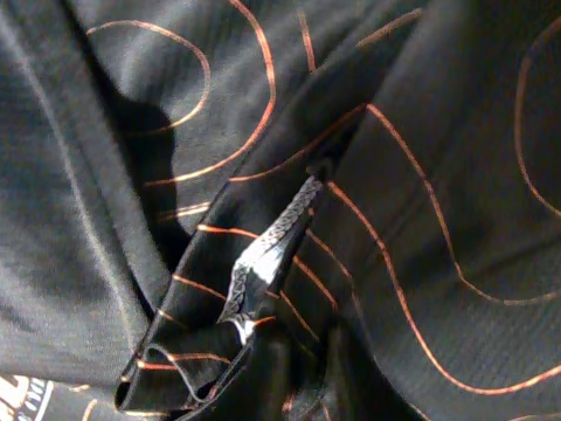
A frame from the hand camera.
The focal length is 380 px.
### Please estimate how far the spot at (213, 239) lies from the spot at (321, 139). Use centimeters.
3.7cm

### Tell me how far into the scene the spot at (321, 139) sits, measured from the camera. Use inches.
3.6in

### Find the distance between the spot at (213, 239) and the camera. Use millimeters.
99mm

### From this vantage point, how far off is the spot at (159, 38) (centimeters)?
9.0cm

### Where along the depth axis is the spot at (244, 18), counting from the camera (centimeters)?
8.6cm

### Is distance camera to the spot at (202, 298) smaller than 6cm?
no

